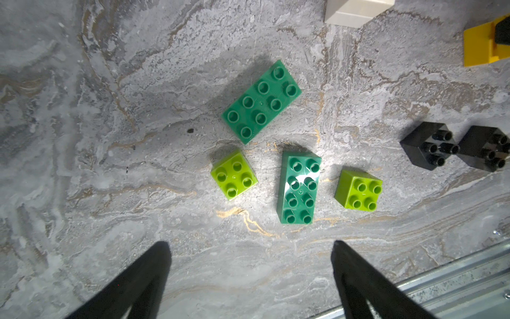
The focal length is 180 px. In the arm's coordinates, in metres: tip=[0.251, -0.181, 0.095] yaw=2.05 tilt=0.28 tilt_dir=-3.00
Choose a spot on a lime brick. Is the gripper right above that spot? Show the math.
Lime brick: pixel (232, 174)
Spot straight below the gripper: (243, 189)
Gap right in the picture: about -0.010 m
Gap up in the picture: about 0.021 m
Picture right, in the arm's axes = (cos(yaw), sin(yaw)) = (cos(2.05), sin(2.05)) = (-0.461, 0.887)
Picture up, in the arm's axes = (-sin(yaw), cos(yaw)) = (-0.887, -0.461)
Move = gap right * picture right + gap up * picture up = -0.010 * (-0.461, 0.887) + 0.021 * (-0.887, -0.461) = (-0.014, -0.019) m
New position = tip + move = (0.251, -0.181) + (-0.014, -0.019) = (0.237, -0.200) m
Distance to move = sqrt((-0.014)^2 + (-0.019)^2) = 0.024 m
Lined up (within 0.02 m)? 0.024 >= 0.02, so no
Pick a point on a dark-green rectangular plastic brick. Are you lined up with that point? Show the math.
Dark-green rectangular plastic brick: pixel (273, 92)
Spot straight below the gripper: (243, 189)
Gap right in the picture: about 0.024 m
Gap up in the picture: about 0.085 m
Picture right, in the arm's axes = (cos(yaw), sin(yaw)) = (cos(2.05), sin(2.05)) = (-0.461, 0.887)
Picture up, in the arm's axes = (-sin(yaw), cos(yaw)) = (-0.887, -0.461)
Move = gap right * picture right + gap up * picture up = 0.024 * (-0.461, 0.887) + 0.085 * (-0.887, -0.461) = (-0.086, -0.018) m
New position = tip + move = (0.251, -0.181) + (-0.086, -0.018) = (0.165, -0.199) m
Distance to move = sqrt((-0.086)^2 + (-0.018)^2) = 0.088 m
Lined up (within 0.02 m)? 0.088 >= 0.02, so no
